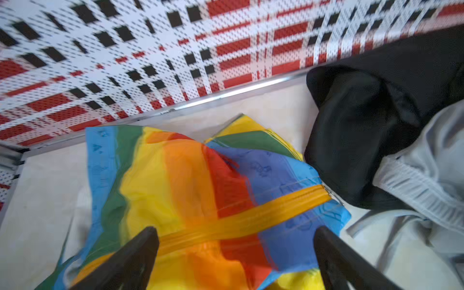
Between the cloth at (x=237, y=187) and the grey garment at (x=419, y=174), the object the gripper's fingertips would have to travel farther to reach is the grey garment.
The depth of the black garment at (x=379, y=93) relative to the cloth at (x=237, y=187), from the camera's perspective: farther.
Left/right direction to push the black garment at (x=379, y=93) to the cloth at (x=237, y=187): left.
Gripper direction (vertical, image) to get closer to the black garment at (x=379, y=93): up.
